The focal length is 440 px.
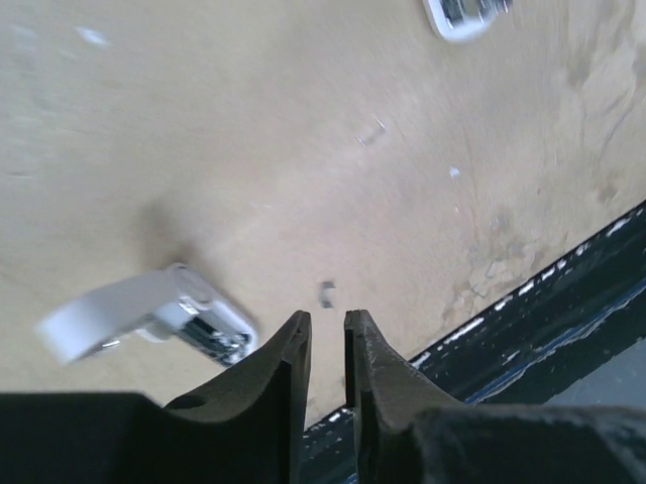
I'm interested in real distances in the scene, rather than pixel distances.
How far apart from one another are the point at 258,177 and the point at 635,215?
23.4cm

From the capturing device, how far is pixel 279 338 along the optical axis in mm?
115

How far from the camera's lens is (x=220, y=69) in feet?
0.58

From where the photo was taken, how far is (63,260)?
19.7 centimetres

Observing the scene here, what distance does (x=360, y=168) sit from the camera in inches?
8.15

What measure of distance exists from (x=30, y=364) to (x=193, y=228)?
104mm

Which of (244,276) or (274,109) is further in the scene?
(244,276)

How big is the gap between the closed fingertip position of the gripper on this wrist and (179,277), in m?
0.08

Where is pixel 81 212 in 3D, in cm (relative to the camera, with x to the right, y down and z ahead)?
(-10.1, -1.2, 18.9)

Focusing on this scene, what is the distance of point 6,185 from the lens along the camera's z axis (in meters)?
0.18

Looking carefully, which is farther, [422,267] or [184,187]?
[422,267]

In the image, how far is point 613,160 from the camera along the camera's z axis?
0.781ft

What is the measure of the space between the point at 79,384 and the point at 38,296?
0.177 feet

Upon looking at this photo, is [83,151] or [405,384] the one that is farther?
[83,151]

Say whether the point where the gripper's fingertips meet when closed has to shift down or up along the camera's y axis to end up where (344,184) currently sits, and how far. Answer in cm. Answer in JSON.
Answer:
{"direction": "up", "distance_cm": 5.4}

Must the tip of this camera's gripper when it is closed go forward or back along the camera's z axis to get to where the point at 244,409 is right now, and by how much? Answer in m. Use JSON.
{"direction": "back", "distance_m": 0.081}

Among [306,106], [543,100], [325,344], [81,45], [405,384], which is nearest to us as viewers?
[405,384]

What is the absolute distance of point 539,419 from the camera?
31 millimetres

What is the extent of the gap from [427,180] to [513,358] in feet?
0.51

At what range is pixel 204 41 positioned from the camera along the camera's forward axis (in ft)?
0.56

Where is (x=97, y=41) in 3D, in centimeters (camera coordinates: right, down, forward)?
(-8.1, -7.3, 16.3)

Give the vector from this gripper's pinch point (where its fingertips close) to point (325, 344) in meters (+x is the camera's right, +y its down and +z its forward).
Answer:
(-0.002, 0.033, 0.103)

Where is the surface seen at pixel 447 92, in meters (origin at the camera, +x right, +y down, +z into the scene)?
(0.059, -0.070, 0.199)

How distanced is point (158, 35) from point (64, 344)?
0.11m

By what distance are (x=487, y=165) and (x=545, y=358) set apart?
0.16 metres

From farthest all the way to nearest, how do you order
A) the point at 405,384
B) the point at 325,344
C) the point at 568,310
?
the point at 568,310 → the point at 325,344 → the point at 405,384

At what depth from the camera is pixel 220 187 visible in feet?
0.65
